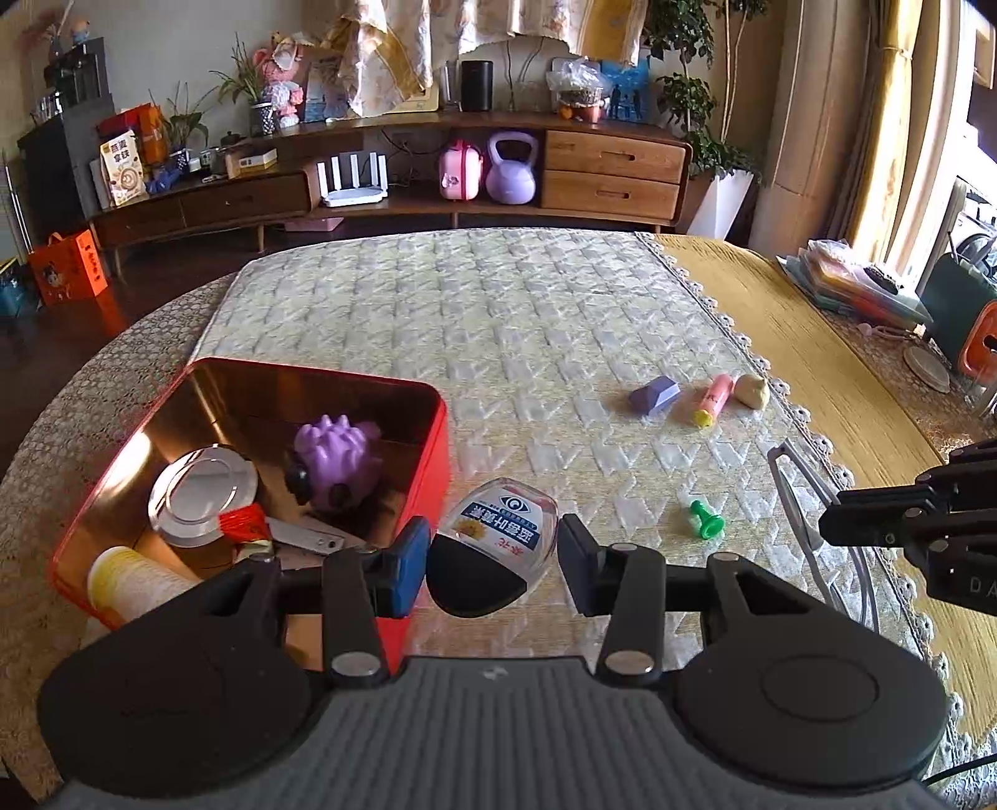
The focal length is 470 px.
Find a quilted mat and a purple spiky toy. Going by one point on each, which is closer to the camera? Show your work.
Quilted mat: pixel (498, 324), depth ~ 40.7 cm
Purple spiky toy: pixel (336, 462), depth ~ 22.7 cm
Compare the depths: 22.7 < 40.7
Answer: purple spiky toy
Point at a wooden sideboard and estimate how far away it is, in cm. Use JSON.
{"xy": [610, 175], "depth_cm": 142.3}
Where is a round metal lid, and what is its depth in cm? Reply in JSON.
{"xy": [202, 493], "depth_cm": 22.8}
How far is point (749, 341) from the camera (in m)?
0.408
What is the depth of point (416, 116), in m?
1.420
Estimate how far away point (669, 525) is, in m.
0.260
